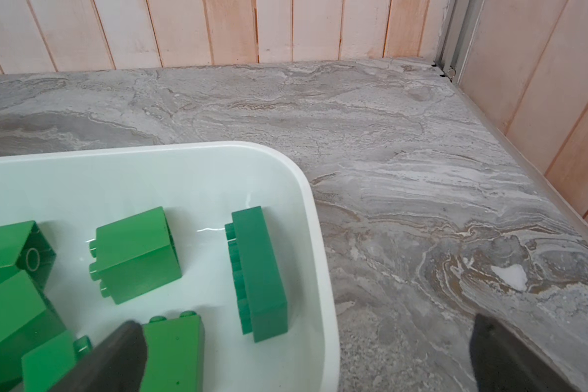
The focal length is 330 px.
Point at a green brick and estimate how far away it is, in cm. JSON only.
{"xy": [258, 285], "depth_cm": 17.2}
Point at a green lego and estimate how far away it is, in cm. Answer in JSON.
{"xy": [133, 266], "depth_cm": 18.5}
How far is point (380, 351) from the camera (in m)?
0.18
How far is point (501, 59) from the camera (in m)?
0.41
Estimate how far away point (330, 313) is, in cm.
12.8
